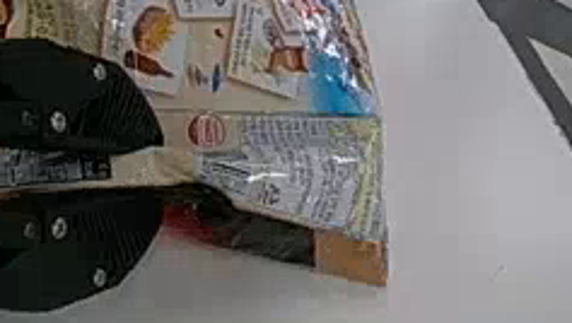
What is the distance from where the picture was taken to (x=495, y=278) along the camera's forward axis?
0.319 meters

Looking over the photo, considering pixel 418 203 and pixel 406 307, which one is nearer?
pixel 406 307

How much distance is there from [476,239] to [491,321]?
0.059 metres

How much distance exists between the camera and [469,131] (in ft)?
1.358

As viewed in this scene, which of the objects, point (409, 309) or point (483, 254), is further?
point (483, 254)

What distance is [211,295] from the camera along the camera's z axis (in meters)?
0.211

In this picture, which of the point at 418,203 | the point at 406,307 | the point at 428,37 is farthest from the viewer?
the point at 428,37

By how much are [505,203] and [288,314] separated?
0.738 ft

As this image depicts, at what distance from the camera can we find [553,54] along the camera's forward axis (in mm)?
3346

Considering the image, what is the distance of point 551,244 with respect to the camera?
375 mm

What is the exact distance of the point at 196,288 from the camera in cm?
21.0

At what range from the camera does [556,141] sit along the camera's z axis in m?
0.494

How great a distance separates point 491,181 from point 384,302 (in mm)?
175

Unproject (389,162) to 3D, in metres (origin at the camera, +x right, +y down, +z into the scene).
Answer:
(0.067, 0.001, 0.332)

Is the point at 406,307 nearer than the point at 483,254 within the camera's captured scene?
Yes

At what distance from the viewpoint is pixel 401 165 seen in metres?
0.339

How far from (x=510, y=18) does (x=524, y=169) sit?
3219mm

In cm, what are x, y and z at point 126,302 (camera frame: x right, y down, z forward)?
(-5.7, 5.1, 19.3)

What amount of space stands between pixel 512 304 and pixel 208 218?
0.668ft

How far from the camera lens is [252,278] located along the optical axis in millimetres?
226

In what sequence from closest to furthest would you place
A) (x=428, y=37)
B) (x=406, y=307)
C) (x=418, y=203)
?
(x=406, y=307)
(x=418, y=203)
(x=428, y=37)

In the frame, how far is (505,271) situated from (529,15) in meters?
3.754

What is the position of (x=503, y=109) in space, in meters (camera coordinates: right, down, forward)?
(0.202, -0.048, 0.473)
